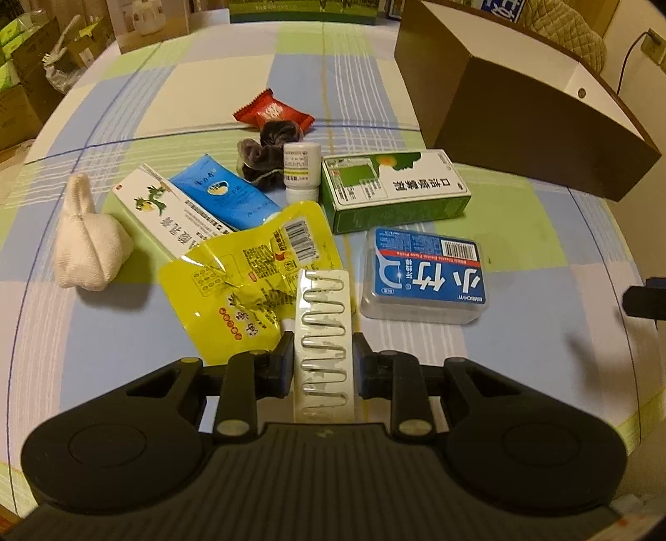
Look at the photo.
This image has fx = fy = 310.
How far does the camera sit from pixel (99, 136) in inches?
Pixel (99, 136) sits about 10.7 in away.
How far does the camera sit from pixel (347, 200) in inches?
Pixel (347, 200) sits about 8.2 in away.
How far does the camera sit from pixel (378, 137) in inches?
Pixel (378, 137) sits about 11.5 in away.
